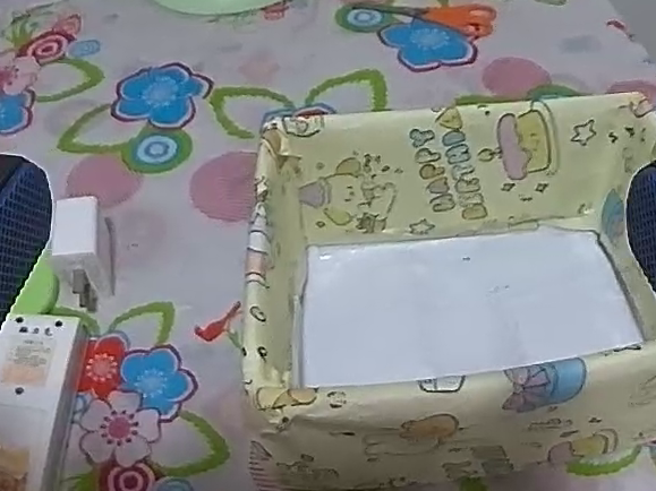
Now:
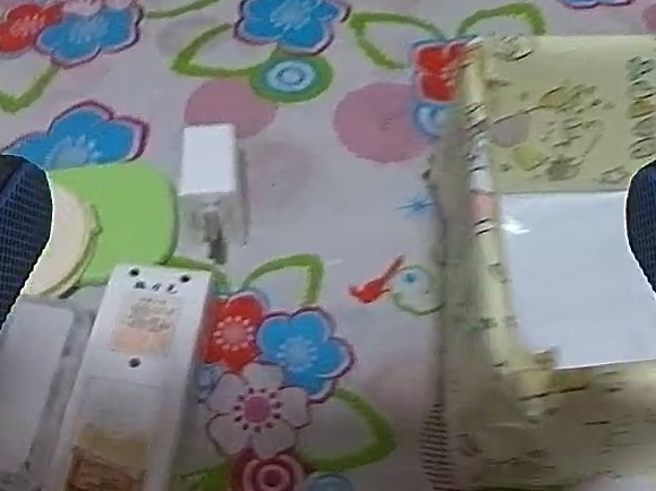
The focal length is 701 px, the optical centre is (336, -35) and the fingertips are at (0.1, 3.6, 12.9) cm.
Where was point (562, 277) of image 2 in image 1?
[372, 315]
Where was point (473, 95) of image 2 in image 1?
[261, 170]
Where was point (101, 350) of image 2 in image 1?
out of view
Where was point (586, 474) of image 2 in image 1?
[380, 480]
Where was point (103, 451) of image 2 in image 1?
out of view
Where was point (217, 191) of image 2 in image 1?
[80, 252]
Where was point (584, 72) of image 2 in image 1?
[368, 144]
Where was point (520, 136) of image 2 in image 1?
[326, 198]
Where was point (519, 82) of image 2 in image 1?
[310, 155]
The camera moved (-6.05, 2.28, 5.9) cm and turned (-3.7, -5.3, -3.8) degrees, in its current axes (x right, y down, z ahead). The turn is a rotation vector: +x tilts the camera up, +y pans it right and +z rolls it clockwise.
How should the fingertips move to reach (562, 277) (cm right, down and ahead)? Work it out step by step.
Match in image 1: (372, 315)
Lens distortion: too large to triangulate
Estimated depth ≈ 27.2 cm
Right of the camera ≈ 9.8 cm
Down from the camera ≈ 13.6 cm
Offset = (right, down, depth) - fingertips = (9.8, 13.6, 27.2) - (0.1, 3.6, 12.9) = (9.7, 10.0, 14.3) cm
Between the fingers? no
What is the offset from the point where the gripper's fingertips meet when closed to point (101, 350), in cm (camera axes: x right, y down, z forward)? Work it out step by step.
Match in image 1: out of view, so can't triangulate
Estimated depth ≈ 23.1 cm
Right of the camera ≈ -9.1 cm
Down from the camera ≈ 15.0 cm
Offset = (right, down, depth) - fingertips = (-9.1, 15.0, 23.1) - (0.1, 3.6, 12.9) = (-9.2, 11.4, 10.2) cm
Between the fingers? no
